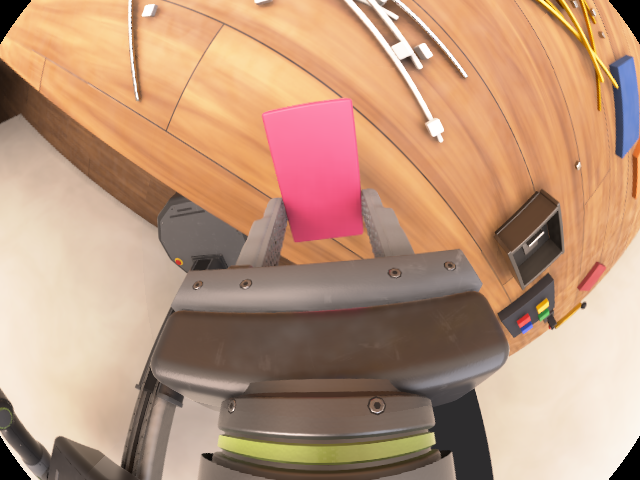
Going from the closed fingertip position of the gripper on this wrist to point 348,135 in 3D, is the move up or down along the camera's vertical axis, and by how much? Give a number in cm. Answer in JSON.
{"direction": "up", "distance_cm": 3.8}

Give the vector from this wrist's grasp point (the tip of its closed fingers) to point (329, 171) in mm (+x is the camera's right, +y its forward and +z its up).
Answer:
(4, -20, 19)

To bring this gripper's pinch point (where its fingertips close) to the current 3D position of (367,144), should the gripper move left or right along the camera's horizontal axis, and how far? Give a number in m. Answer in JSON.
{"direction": "right", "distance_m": 0.048}

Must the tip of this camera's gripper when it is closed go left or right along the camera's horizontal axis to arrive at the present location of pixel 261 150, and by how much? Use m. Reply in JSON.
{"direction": "left", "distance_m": 0.066}

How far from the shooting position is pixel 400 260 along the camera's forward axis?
0.246 feet

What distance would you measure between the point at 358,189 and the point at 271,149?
63mm

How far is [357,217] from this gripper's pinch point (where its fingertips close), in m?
0.026

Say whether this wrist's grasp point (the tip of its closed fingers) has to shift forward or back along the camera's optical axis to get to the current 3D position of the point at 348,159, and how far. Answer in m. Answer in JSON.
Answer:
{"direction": "back", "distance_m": 0.026}

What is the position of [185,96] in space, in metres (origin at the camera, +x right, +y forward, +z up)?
(-0.148, 0.182, 0.158)

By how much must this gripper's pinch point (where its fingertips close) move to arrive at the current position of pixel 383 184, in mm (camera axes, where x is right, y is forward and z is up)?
(72, 89, 39)

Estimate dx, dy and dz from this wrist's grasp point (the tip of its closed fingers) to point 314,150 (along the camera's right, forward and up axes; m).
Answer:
(-0.006, -0.029, 0.030)

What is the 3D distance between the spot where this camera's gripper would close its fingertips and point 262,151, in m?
0.117

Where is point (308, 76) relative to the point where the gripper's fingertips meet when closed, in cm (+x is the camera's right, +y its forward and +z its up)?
(-1.4, 1.8, 13.4)

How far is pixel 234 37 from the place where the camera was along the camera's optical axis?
0.488ft

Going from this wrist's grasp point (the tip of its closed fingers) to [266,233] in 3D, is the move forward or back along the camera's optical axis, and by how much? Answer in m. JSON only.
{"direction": "back", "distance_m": 0.040}

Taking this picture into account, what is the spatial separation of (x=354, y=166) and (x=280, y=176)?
0.160 ft

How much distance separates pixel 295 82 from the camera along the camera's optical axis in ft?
0.603

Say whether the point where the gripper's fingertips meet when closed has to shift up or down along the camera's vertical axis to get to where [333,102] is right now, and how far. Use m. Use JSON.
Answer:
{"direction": "up", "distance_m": 0.054}

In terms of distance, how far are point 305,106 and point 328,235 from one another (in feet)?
0.310

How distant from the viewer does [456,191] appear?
0.252 m
